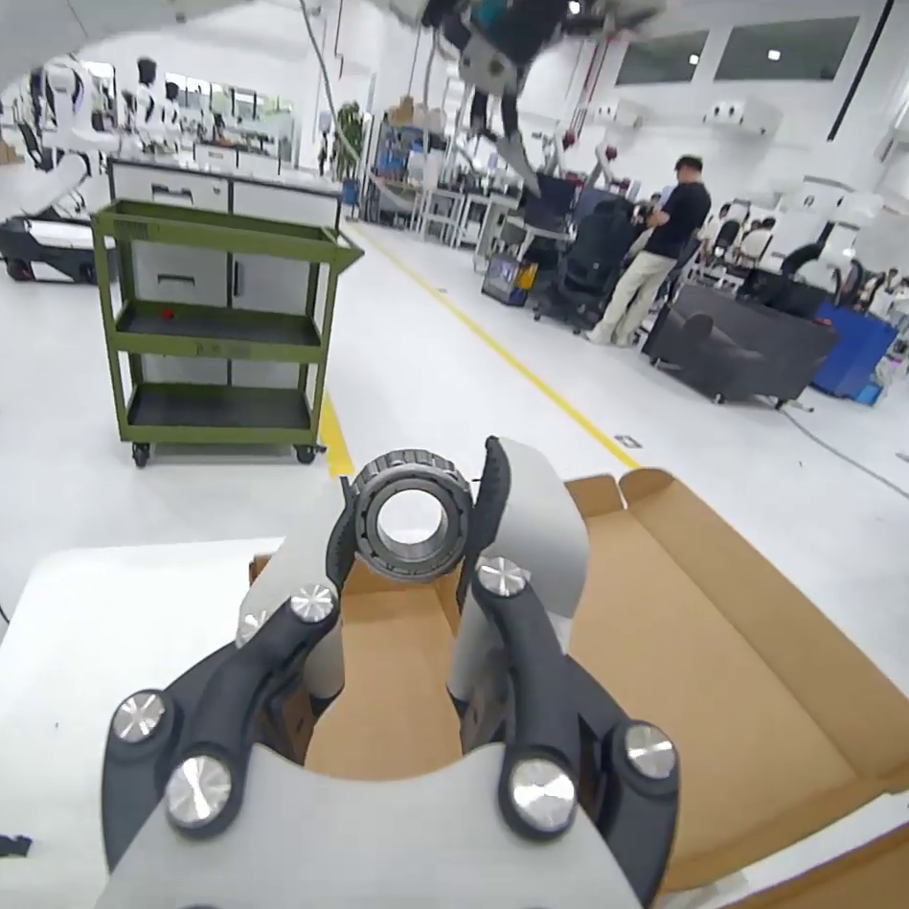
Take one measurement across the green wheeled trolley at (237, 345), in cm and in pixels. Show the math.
Actual size ≈ 64.6 cm
Edge pixels: (105, 329), (325, 356)
Size in pixels = sqrt((325 - 105)^2 + (356 - 329)^2) = 222 px
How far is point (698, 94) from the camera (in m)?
4.912
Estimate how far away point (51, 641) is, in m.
0.421
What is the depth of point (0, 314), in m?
2.341
